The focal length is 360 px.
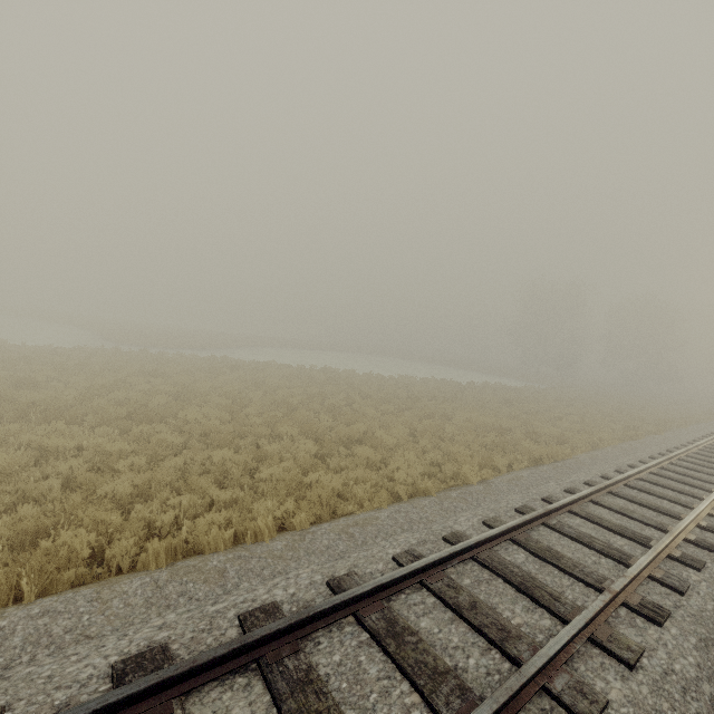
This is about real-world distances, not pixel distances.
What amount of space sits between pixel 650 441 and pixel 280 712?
61.1 feet

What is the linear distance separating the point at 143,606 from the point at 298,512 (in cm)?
260

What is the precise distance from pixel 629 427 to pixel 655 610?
54.6 ft

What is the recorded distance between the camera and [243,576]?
178 inches

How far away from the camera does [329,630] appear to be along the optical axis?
3.70 metres

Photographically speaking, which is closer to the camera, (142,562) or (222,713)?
(222,713)

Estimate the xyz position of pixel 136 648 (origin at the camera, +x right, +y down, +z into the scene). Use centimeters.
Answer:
(-201, 266, 325)

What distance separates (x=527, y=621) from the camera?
4.16m

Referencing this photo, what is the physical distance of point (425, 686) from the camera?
3.18 meters

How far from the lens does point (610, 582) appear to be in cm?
498

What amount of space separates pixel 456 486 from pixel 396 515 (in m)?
2.77

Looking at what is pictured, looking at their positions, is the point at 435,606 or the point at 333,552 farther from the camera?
the point at 333,552

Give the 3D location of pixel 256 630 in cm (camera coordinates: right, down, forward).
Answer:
(-94, 255, 332)

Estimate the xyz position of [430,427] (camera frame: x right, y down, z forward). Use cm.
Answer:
(265, 257, 1296)

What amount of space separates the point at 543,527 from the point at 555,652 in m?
3.30

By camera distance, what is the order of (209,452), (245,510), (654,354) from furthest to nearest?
1. (654,354)
2. (209,452)
3. (245,510)

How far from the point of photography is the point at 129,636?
3.40 metres

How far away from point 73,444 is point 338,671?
7.66 metres

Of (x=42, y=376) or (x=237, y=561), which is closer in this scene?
(x=237, y=561)

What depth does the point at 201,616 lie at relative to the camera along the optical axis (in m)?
3.71

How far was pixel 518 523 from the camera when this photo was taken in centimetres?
599

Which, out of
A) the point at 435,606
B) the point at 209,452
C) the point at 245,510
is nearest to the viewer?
the point at 435,606
